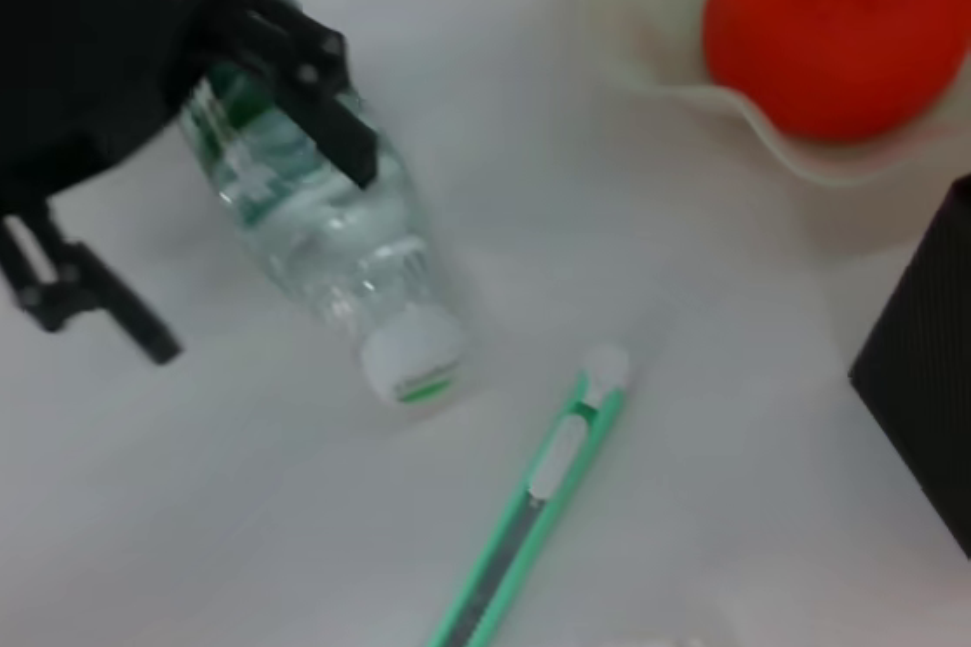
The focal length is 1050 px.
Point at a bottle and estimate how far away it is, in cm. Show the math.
Location: (341, 246)
Edge pixels: (262, 267), (409, 183)
Size in the image = √((409 - 262)² + (267 - 183)²) = 169 px
Real size ≈ 5.3 cm
Distance from the camera = focal length · real size / size in the image = 1050 · 5.3 / 169 = 32.9 cm
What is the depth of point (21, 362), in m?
0.371
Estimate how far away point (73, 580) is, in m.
0.335
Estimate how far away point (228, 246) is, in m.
0.379
